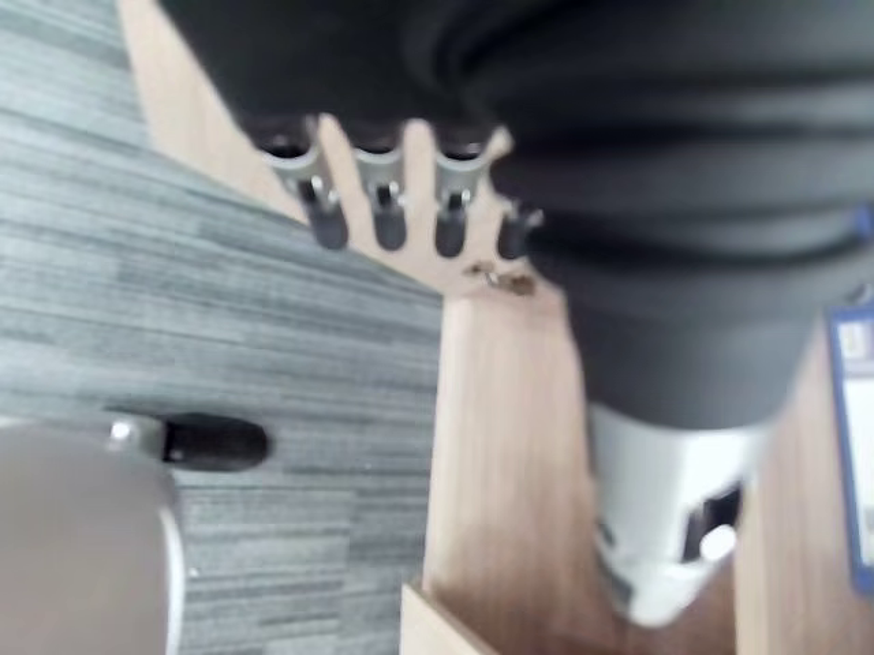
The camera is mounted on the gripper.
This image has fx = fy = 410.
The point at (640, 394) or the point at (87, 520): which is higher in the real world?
point at (640, 394)
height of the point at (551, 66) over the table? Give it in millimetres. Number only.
525
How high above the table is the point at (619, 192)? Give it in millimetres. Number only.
529
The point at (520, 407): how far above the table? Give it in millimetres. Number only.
0
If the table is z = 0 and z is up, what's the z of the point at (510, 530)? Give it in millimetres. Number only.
0
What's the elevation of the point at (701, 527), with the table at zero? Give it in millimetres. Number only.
498
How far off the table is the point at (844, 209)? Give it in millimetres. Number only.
535
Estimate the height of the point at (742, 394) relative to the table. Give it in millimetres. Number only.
526
